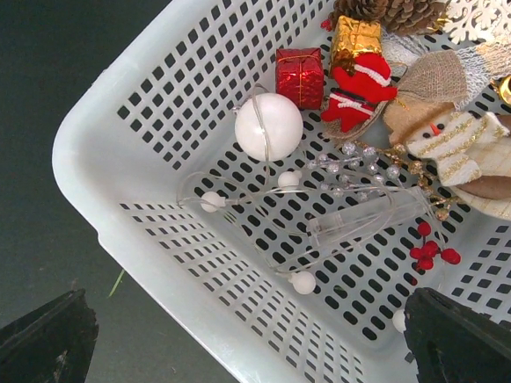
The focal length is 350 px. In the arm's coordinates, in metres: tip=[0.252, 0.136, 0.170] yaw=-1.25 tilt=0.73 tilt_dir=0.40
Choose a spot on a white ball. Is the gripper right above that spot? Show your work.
White ball: at (302, 280)
Where the gripper would land: (263, 295)
Offset right in the picture: about 0.026 m
Offset up in the picture: about 0.008 m
Picture right, in the arm's axes = (cos(yaw), sin(yaw)) = (cos(-1.25), sin(-1.25)) = (0.315, -0.949)
Picture up, in the arm's axes = (-sin(yaw), cos(yaw)) = (0.949, 0.315)
Move = offset right * picture right + offset up * picture up = 0.026 * (0.315, -0.949) + 0.008 * (0.949, 0.315) = (0.016, -0.022) m
Goal = tip + move = (0.252, 0.136) + (0.016, -0.022) = (0.268, 0.114) m
Distance to move = sqrt(0.016^2 + (-0.022)^2) = 0.027 m
Lined up (within 0.02 m)? 0.027 >= 0.02, so no
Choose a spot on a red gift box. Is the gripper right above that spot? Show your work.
Red gift box: at (299, 75)
Where the gripper would land: (263, 295)
Offset right in the picture: about 0.028 m
Offset up in the picture: about 0.147 m
Picture right, in the arm's axes = (cos(yaw), sin(yaw)) = (cos(-1.25), sin(-1.25)) = (0.315, -0.949)
Picture up, in the arm's axes = (-sin(yaw), cos(yaw)) = (0.949, 0.315)
Move = offset right * picture right + offset up * picture up = 0.028 * (0.315, -0.949) + 0.147 * (0.949, 0.315) = (0.148, 0.020) m
Goal = tip + move = (0.252, 0.136) + (0.148, 0.020) = (0.400, 0.156) m
Distance to move = sqrt(0.148^2 + 0.020^2) = 0.149 m
Lined up (within 0.02 m)? 0.149 >= 0.02, so no
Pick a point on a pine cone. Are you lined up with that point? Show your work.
Pine cone: at (361, 3)
Where the gripper would land: (263, 295)
Offset right in the picture: about 0.077 m
Offset up in the picture: about 0.206 m
Picture right, in the arm's axes = (cos(yaw), sin(yaw)) = (cos(-1.25), sin(-1.25)) = (0.315, -0.949)
Picture up, in the arm's axes = (-sin(yaw), cos(yaw)) = (0.949, 0.315)
Move = offset right * picture right + offset up * picture up = 0.077 * (0.315, -0.949) + 0.206 * (0.949, 0.315) = (0.220, -0.008) m
Goal = tip + move = (0.252, 0.136) + (0.220, -0.008) = (0.472, 0.128) m
Distance to move = sqrt(0.220^2 + (-0.008)^2) = 0.220 m
Lined up (within 0.02 m)? 0.220 >= 0.02, so no
